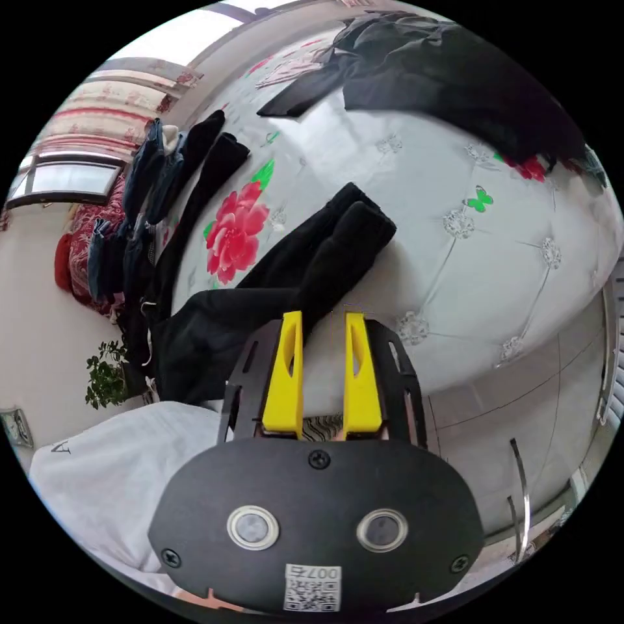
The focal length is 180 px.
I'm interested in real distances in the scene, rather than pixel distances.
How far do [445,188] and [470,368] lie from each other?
18.7 cm

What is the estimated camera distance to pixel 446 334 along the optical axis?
0.144 meters

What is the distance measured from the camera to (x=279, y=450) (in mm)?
46

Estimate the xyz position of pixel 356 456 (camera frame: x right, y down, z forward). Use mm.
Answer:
(14, 42, 43)

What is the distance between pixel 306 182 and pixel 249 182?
0.472 feet

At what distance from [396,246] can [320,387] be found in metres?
0.184

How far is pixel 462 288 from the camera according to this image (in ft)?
0.440

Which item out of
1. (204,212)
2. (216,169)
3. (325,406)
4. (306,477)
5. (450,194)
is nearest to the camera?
(306,477)

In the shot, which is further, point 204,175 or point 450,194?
point 204,175

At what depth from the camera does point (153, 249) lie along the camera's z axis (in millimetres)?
646

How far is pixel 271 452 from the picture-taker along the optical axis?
45 millimetres

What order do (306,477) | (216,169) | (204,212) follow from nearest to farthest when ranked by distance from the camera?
(306,477) → (216,169) → (204,212)

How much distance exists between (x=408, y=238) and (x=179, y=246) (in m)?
0.569

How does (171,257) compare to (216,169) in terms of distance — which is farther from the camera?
(171,257)

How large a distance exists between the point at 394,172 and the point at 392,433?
0.791 ft

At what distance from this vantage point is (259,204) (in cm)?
26.3

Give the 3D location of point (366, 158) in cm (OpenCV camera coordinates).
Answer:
(7.1, -19.9, 17.1)

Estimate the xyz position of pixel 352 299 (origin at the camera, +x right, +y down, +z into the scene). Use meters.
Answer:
(0.045, -0.018, 0.191)

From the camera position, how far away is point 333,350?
0.670 ft

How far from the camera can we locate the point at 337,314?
0.659 feet

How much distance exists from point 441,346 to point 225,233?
386 mm

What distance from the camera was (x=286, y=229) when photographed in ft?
0.766

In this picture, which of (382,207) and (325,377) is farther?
(325,377)
